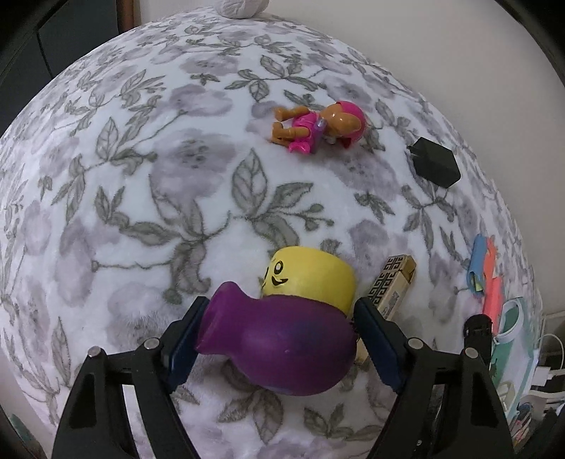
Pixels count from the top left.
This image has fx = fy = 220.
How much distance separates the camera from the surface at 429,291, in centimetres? 15.1 cm
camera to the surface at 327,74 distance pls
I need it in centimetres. 21.1 cm
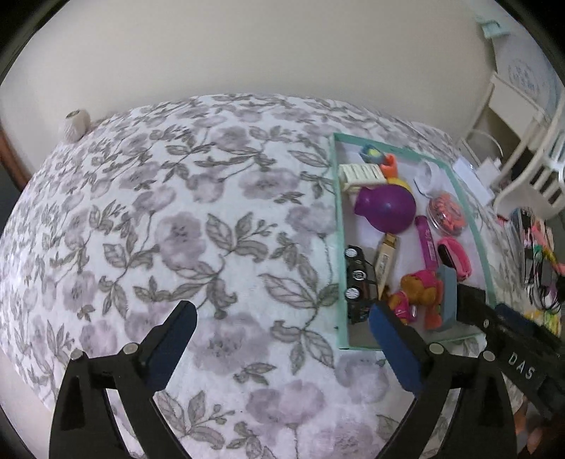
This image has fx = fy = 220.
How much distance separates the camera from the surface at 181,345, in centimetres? 8.4 cm
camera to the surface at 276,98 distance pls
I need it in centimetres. 40.9 cm
